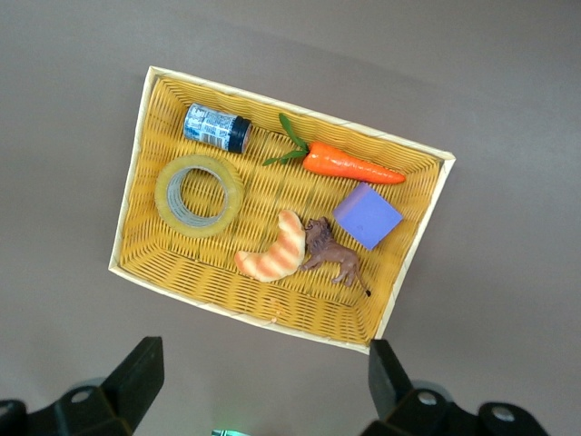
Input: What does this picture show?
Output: It shows an assortment of small objects, including toys and a roll of tape, in a woven basket below a robot gripper.
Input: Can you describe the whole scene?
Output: A yellow woven basket with a pale rim sits on a plain grey surface, seen from above. Inside are a roll of tape, a small cylindrical container, a toy carrot, a purple block, a brown animal figure and a curved, striped item that looks like a croissant or shrimp. Two black gripper fingers show at the bottom of the picture.
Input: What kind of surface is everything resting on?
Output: A plain grey surface
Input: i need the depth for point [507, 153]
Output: 0.49 meters
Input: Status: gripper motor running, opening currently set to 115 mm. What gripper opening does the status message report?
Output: 115 mm
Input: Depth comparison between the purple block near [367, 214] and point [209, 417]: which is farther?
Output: Point [209, 417]
